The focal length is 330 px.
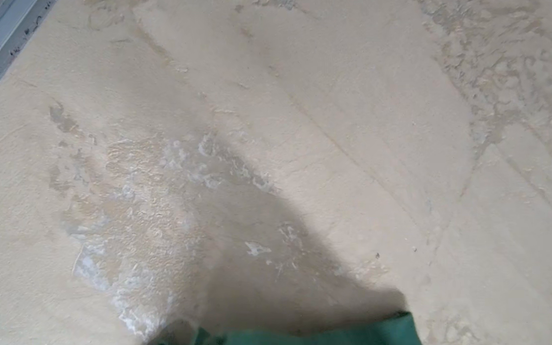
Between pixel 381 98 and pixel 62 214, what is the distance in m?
0.20

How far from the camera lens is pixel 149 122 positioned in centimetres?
18.0

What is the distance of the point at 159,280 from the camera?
6.93 inches

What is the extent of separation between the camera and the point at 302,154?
20.9 cm

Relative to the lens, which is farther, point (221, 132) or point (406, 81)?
point (406, 81)

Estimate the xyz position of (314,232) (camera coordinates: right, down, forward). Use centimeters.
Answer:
(2.1, 3.5, 20.9)

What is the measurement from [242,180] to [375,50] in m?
0.11

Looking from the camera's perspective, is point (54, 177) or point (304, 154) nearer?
point (54, 177)

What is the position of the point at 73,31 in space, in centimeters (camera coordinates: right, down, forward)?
(-11.1, -7.3, 17.1)

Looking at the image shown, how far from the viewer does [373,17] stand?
0.755ft

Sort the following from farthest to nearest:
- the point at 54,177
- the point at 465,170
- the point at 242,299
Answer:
the point at 465,170 > the point at 242,299 > the point at 54,177

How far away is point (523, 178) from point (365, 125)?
0.12 m

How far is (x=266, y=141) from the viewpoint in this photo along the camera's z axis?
202 mm

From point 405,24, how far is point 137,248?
0.21 meters

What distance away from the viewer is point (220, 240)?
0.621ft

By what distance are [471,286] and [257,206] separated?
15.2cm

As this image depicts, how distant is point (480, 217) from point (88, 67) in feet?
0.84

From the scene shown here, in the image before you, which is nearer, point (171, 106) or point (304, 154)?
point (171, 106)

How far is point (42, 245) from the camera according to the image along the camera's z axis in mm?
157

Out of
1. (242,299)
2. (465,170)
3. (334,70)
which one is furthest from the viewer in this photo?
(465,170)

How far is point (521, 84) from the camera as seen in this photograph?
262 millimetres

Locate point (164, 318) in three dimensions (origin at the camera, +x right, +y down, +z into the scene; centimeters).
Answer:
(-6.4, 7.8, 17.5)

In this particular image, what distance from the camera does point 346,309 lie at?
8.36 inches
